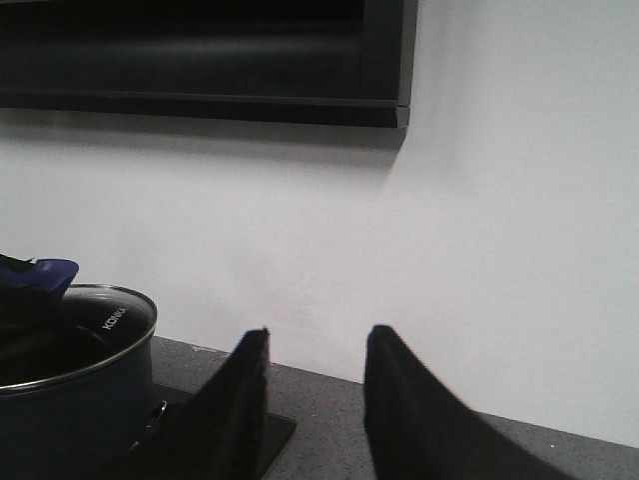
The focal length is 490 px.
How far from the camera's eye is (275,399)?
21.71 inches

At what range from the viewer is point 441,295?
528 mm

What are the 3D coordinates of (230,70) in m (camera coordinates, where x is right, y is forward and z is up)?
(-0.097, 0.508, 0.164)

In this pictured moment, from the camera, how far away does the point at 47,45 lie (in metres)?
0.60

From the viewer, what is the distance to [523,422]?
0.53 metres

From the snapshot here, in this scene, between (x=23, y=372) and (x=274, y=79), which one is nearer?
(x=23, y=372)

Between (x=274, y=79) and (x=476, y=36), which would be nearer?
(x=476, y=36)

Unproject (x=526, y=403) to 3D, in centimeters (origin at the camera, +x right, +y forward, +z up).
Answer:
(21.6, 52.3, -18.4)

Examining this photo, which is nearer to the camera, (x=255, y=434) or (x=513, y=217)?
(x=255, y=434)

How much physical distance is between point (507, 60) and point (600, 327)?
270mm

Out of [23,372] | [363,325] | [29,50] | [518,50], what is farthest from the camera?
[29,50]

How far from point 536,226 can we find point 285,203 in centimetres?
26.9

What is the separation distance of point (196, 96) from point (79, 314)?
24.2 cm

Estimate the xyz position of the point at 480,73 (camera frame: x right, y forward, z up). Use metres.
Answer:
(0.148, 0.462, 0.146)

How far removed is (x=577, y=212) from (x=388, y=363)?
435mm

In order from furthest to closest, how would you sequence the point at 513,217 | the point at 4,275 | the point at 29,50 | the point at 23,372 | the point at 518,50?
the point at 29,50 → the point at 513,217 → the point at 518,50 → the point at 4,275 → the point at 23,372

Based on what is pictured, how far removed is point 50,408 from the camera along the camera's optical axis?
0.32 m

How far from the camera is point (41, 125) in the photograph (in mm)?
674

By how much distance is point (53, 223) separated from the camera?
0.71 meters

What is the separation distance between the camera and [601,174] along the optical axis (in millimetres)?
446

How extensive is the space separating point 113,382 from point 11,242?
52.3 centimetres

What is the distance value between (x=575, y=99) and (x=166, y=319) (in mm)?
554

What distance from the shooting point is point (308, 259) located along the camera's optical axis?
1.885ft
